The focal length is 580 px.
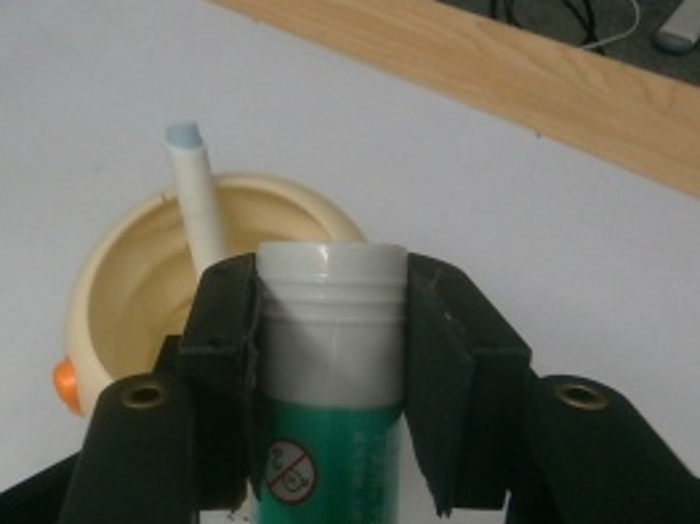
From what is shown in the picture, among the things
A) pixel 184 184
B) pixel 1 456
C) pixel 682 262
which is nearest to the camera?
pixel 184 184

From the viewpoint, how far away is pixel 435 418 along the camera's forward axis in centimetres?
8.3

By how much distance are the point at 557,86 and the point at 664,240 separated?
12.8 centimetres

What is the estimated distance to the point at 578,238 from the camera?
291mm

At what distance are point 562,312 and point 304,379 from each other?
0.684ft

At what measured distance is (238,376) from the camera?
7.3 cm

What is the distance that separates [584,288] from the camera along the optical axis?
0.909 feet

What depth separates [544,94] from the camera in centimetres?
36.8

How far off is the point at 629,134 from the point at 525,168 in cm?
8.0

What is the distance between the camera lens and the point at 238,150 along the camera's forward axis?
12.89 inches

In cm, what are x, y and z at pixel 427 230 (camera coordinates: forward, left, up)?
(29.5, -3.7, 1.6)

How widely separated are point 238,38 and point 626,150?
9.61 inches

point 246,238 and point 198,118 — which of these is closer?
point 246,238

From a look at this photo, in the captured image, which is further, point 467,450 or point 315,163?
point 315,163

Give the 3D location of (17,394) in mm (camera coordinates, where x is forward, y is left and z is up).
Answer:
(253, 157, -63)

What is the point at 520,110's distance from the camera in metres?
0.362

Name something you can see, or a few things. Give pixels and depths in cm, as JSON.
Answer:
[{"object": "green-and-white tube", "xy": [320, 421], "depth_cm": 8.7}]

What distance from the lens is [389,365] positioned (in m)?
0.092
